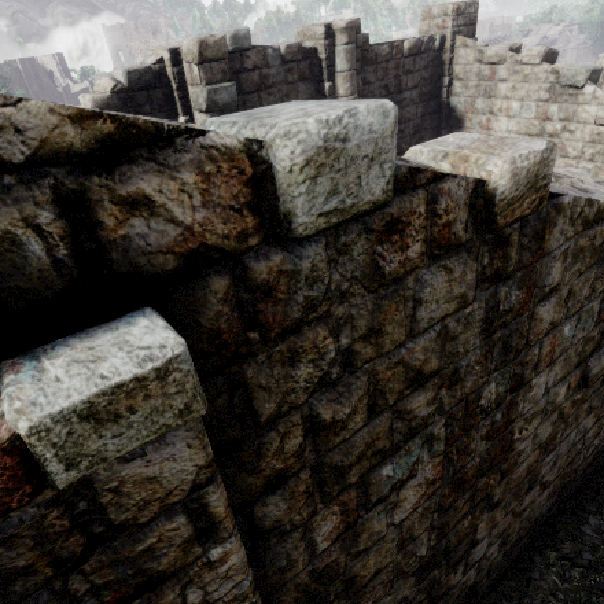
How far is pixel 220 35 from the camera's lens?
928cm

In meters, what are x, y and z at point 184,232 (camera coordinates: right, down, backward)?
(-0.42, -0.25, -1.58)

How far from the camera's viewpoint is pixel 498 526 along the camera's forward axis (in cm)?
551

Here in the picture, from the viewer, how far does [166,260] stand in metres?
1.57

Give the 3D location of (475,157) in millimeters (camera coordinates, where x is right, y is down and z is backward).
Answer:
(1052, -874, -2643)

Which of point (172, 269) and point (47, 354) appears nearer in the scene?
point (47, 354)

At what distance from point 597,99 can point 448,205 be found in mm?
12344

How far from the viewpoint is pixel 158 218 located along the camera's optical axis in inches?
59.2

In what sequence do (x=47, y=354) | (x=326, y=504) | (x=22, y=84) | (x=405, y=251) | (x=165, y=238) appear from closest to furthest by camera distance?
(x=47, y=354) < (x=165, y=238) < (x=405, y=251) < (x=326, y=504) < (x=22, y=84)

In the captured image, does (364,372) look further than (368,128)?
Yes

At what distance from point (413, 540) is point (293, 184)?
144 inches

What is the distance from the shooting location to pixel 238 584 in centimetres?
189

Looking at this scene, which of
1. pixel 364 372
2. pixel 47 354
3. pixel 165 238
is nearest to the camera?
pixel 47 354

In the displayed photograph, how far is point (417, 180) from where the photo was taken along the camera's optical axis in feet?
7.21

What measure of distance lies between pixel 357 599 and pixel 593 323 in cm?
368

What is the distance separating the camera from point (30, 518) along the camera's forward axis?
1.20 meters

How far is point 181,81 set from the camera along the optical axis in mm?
9932

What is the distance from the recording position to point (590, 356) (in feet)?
16.7

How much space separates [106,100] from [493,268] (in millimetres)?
9299

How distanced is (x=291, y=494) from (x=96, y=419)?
168cm

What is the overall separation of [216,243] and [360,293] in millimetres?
879

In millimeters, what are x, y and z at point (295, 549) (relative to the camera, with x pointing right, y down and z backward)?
(-37, 1605, -2829)

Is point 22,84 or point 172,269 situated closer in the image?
point 172,269
